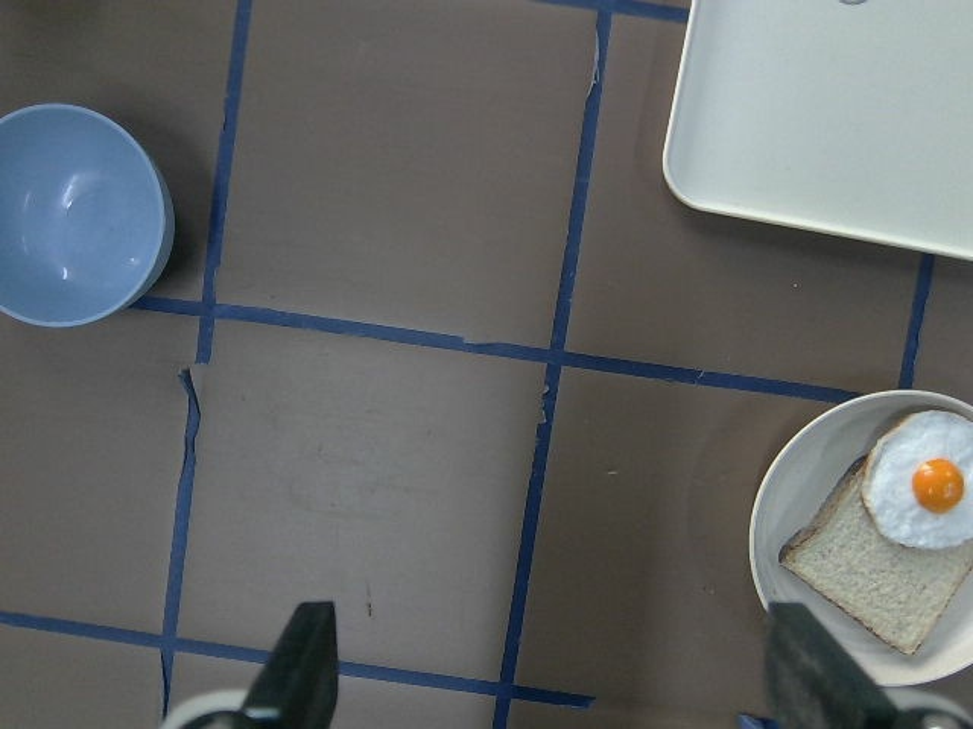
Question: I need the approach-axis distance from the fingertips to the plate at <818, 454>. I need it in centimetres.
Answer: 31.7 centimetres

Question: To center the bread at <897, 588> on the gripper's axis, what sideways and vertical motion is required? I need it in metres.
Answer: Right by 0.259 metres and down by 0.127 metres

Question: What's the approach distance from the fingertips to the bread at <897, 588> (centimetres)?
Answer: 30.3 centimetres

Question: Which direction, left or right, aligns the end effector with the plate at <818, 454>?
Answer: Right

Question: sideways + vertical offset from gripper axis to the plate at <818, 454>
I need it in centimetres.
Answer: Right by 20.7 centimetres and down by 3.8 centimetres

